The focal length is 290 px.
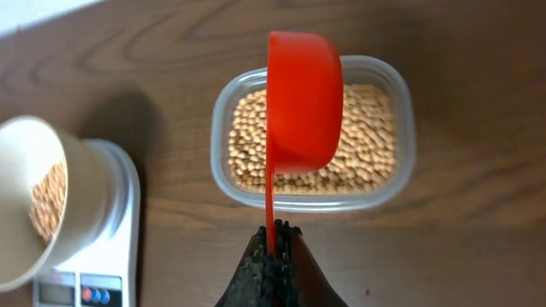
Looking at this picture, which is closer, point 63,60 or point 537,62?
point 537,62

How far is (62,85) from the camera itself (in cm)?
44.2

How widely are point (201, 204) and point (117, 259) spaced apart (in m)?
0.113

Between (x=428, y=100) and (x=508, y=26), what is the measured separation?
0.094 metres

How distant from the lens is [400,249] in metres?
0.255

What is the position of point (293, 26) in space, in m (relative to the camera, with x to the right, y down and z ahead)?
(0.024, -0.145, 0.329)

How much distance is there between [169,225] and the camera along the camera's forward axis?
1.095 feet

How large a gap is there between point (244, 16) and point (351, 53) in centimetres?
14.4

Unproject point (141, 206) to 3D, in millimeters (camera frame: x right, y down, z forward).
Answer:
(-161, 65, 351)

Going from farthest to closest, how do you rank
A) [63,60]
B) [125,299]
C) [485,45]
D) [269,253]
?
[63,60] > [125,299] > [485,45] > [269,253]

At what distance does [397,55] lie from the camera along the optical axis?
287mm

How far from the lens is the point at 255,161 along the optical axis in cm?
25.5

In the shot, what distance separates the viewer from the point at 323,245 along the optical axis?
0.906 feet

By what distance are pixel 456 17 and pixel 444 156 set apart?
0.136 metres

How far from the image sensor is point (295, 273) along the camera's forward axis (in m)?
0.068

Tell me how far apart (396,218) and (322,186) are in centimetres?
7.9

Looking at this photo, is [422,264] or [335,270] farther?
[335,270]

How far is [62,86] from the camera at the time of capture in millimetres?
442

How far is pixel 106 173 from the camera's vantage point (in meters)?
0.316

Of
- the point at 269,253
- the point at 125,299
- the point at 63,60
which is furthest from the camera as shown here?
the point at 63,60

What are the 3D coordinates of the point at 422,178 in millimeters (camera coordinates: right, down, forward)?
(134, 22, 260)

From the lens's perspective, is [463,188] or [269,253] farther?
[463,188]

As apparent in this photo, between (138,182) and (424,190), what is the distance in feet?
1.016
